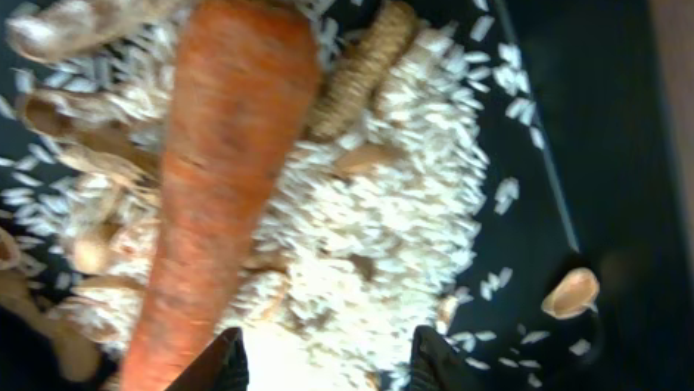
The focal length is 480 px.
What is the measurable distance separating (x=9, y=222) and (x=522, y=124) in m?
0.15

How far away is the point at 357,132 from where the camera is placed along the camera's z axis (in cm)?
12.2

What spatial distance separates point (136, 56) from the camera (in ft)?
0.36

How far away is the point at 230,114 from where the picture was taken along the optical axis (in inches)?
3.66

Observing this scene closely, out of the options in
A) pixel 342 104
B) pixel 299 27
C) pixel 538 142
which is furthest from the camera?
pixel 538 142

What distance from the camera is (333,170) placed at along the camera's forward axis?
0.406ft

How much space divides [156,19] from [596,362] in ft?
0.61

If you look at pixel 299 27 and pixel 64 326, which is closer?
pixel 299 27

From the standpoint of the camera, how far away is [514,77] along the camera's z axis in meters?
0.13

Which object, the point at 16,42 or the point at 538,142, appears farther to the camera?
the point at 538,142

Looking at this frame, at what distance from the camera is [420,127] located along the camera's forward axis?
0.420 feet

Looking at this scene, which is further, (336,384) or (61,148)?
(336,384)

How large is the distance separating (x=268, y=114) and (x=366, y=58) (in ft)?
0.11

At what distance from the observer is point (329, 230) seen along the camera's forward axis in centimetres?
13.1

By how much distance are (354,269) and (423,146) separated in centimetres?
4.0

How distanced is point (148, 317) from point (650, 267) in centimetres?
13.3

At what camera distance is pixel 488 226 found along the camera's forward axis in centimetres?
15.1

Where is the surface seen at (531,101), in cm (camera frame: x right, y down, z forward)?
(5.2, -2.7, 13.6)

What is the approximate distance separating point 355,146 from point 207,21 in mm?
50

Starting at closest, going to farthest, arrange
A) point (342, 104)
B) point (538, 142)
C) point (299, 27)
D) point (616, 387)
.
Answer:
point (299, 27)
point (342, 104)
point (538, 142)
point (616, 387)

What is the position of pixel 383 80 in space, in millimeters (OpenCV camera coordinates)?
(9, -29, 119)

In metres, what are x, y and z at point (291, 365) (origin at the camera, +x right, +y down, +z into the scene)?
(-0.017, 0.052, 0.149)

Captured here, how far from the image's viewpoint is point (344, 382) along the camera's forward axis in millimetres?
161
